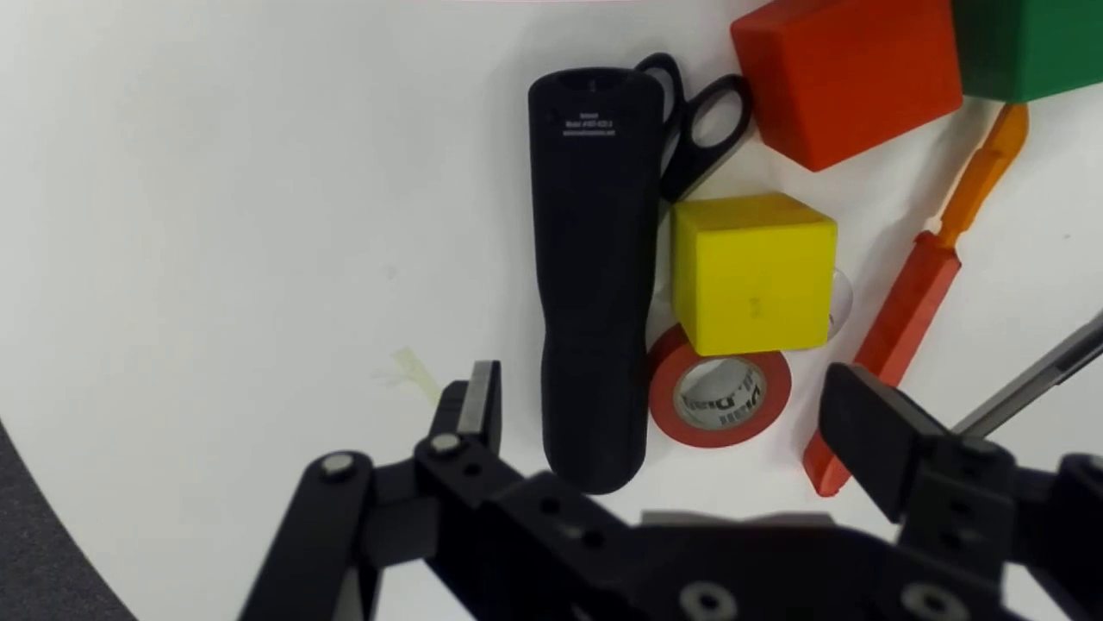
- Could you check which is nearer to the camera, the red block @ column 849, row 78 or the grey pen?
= red block
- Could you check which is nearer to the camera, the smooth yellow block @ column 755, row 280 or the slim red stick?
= smooth yellow block
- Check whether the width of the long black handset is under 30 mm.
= Nope
